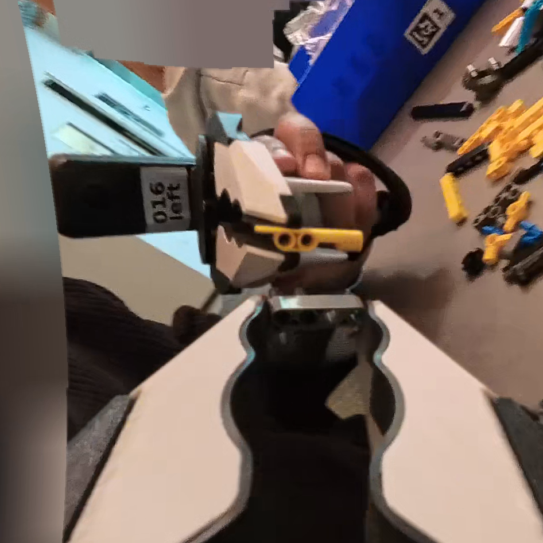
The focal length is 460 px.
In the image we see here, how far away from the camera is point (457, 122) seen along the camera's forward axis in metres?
0.387

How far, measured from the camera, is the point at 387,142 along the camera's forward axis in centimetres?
50.4

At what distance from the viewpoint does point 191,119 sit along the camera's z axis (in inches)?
40.93

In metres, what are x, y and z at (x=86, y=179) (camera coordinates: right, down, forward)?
(-0.100, -0.046, 0.277)

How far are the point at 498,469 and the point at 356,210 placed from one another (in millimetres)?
215

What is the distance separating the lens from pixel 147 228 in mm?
300

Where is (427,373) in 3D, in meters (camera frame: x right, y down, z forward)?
(0.034, 0.023, 0.096)

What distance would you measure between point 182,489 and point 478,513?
0.047m

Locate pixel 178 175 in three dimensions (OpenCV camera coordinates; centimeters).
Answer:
(-5.5, -5.4, 30.3)

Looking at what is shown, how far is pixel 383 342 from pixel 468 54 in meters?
0.415

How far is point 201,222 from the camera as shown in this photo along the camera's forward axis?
281 millimetres

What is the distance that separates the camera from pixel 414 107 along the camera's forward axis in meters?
0.463

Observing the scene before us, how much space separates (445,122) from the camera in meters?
0.407

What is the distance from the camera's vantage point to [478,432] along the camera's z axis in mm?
79

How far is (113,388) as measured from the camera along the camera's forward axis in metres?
0.346
